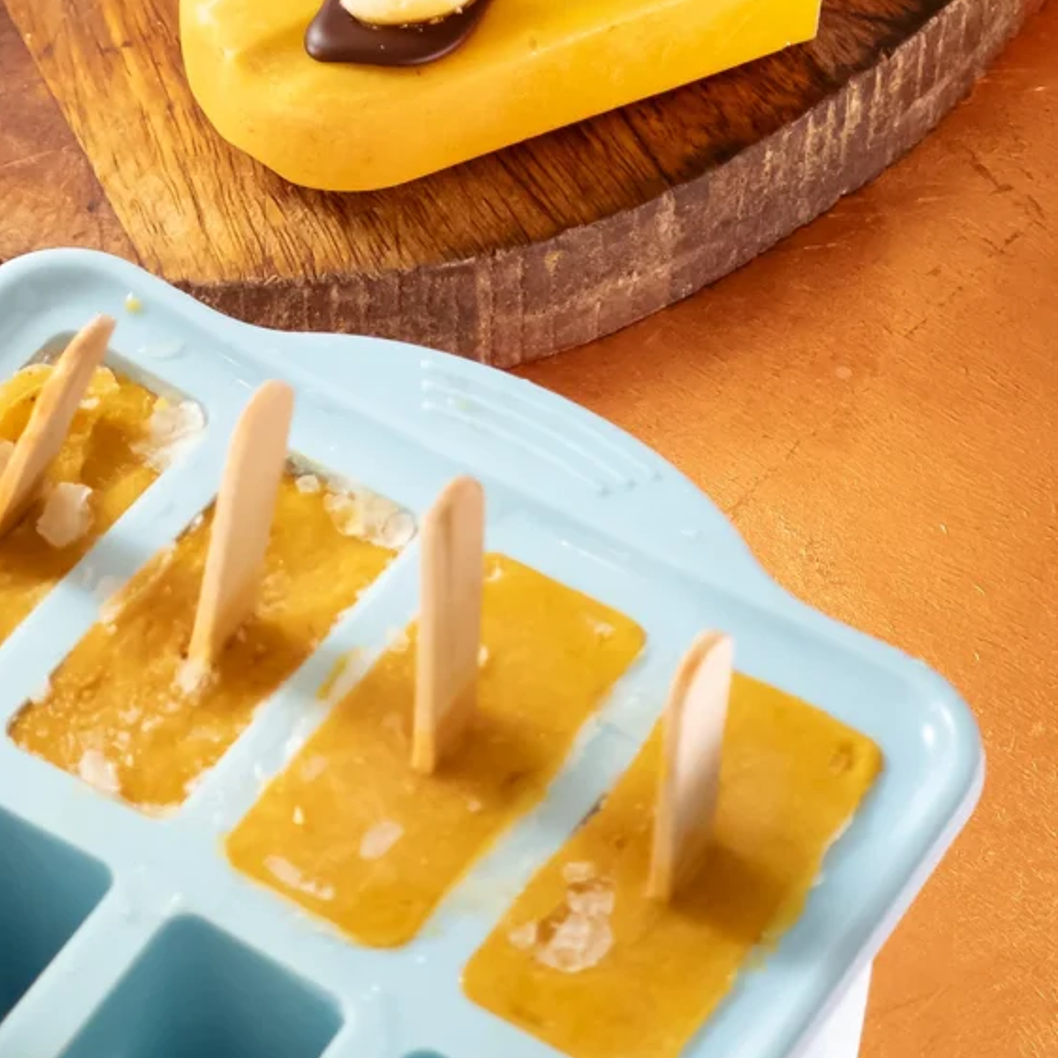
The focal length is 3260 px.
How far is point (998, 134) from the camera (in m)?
0.558
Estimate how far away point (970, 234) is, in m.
0.540
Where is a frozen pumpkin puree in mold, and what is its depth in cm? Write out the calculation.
Pixel: (455, 811)
Edges: (287, 896), (604, 606)
Span in the image = sqrt((604 - 287)^2 + (896 - 606)^2) = 430 px
Physical span: about 5.0 cm
Distance from the camera = focal length * physical span / span in the image = 3260 * 5.0 / 430 = 37.9 cm
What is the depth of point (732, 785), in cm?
37.4
